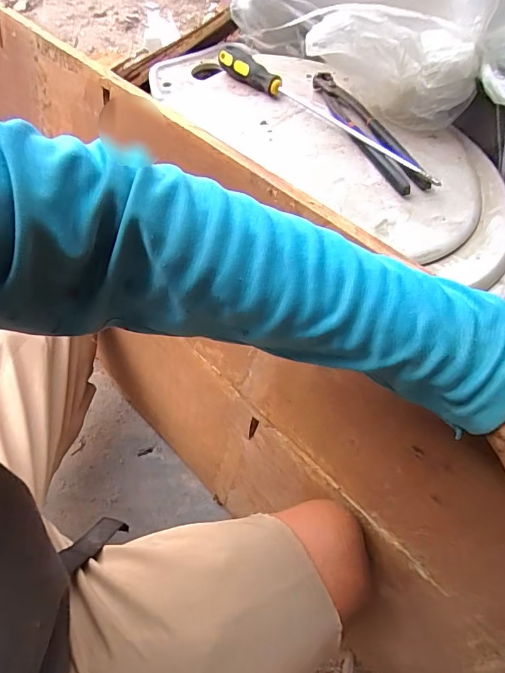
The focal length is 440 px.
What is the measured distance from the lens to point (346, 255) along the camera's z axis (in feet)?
0.795

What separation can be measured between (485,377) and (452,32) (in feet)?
1.371

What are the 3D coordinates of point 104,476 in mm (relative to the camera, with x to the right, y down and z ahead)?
(-237, 224, 705)

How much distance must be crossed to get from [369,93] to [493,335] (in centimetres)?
40.7

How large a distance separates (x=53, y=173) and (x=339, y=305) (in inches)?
6.10

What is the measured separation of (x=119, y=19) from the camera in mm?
1592

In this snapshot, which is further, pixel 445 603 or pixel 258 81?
pixel 258 81

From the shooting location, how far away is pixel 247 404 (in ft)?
1.681

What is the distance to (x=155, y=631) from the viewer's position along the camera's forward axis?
34.7 centimetres

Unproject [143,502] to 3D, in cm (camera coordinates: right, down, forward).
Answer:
(-17.0, 25.8, 68.5)

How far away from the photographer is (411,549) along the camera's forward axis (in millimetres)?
413

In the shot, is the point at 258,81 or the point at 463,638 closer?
the point at 463,638

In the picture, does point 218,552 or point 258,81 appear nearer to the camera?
point 218,552

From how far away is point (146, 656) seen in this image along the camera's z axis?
335mm

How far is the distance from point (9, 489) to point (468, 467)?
0.328 metres

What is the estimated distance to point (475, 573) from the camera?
368 millimetres

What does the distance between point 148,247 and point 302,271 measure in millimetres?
81

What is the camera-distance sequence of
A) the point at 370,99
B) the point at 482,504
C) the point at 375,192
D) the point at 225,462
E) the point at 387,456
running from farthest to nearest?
the point at 225,462
the point at 370,99
the point at 375,192
the point at 387,456
the point at 482,504

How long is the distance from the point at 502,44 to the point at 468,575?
1.691 feet

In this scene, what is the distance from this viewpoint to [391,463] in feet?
1.282

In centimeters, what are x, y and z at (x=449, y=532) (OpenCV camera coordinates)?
(16.6, 16.5, 37.1)

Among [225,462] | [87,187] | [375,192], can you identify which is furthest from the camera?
[225,462]

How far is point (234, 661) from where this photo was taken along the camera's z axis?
0.336 m
